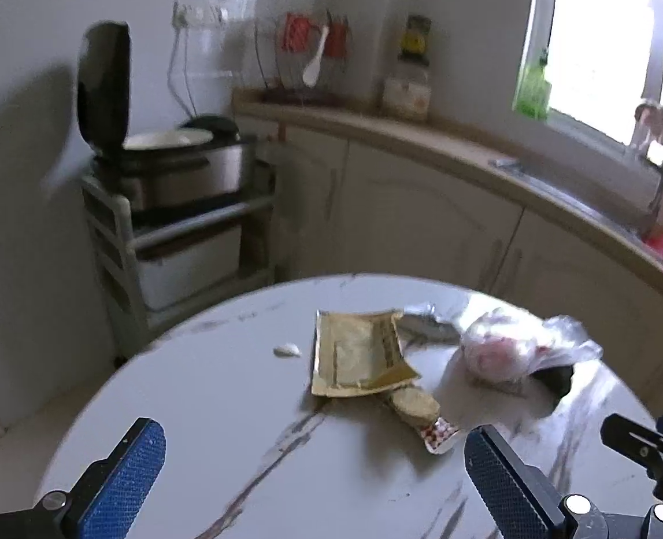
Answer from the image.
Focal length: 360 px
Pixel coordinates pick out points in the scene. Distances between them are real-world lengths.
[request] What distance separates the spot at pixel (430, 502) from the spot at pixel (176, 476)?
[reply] ~15.3 cm
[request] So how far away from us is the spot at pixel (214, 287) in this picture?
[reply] ~95.7 cm
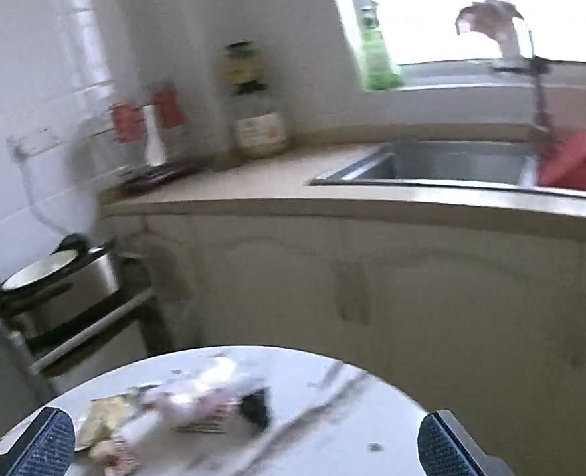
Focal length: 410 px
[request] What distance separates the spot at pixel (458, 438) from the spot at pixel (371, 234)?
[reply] ~61.7 cm
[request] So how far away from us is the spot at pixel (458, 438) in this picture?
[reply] ~8.4 cm
